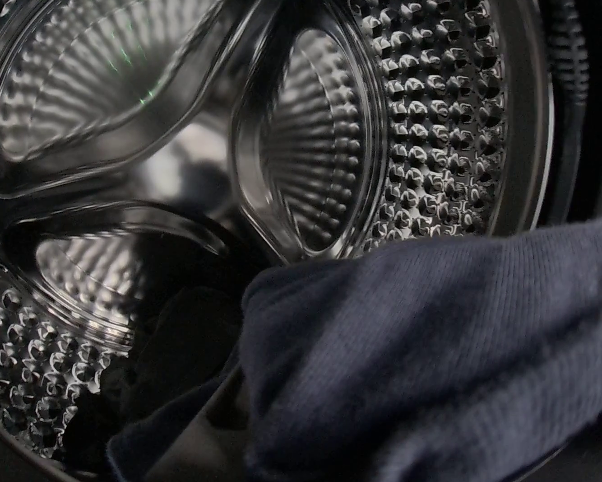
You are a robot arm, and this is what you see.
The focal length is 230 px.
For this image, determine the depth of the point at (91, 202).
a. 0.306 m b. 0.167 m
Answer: b
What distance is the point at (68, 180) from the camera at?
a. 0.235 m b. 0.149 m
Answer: b
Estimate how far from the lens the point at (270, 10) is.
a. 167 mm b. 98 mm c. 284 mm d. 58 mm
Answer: a
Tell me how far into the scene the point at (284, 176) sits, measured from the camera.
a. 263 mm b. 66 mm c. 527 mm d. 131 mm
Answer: a
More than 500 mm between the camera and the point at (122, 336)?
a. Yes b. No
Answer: b
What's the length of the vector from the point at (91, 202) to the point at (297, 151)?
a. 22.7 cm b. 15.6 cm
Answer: a
